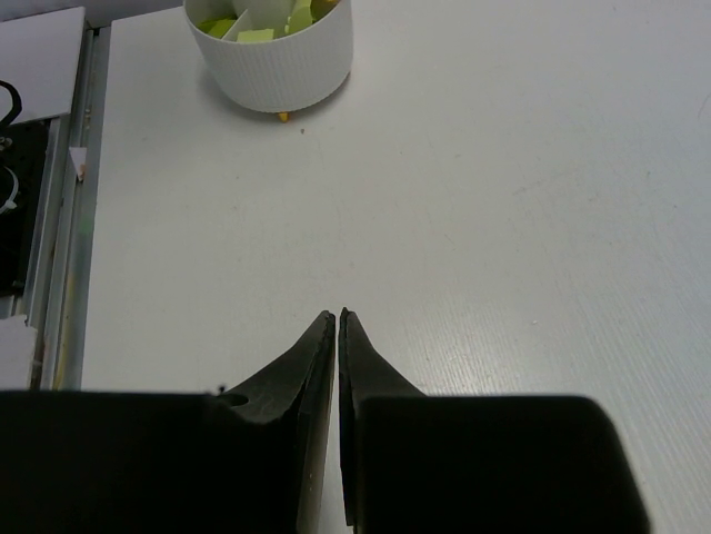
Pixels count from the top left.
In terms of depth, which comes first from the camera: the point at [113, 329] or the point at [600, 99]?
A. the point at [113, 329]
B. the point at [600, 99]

A. the point at [113, 329]

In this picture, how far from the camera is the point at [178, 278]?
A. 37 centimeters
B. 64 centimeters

A. 37 centimeters

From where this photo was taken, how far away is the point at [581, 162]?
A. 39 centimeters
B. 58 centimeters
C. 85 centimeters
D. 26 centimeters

A. 39 centimeters

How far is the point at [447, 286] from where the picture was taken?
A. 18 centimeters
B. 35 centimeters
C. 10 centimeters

B. 35 centimeters

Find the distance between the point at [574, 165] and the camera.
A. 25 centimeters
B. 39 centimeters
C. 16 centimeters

B. 39 centimeters

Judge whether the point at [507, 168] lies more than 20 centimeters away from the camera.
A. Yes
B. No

A. Yes

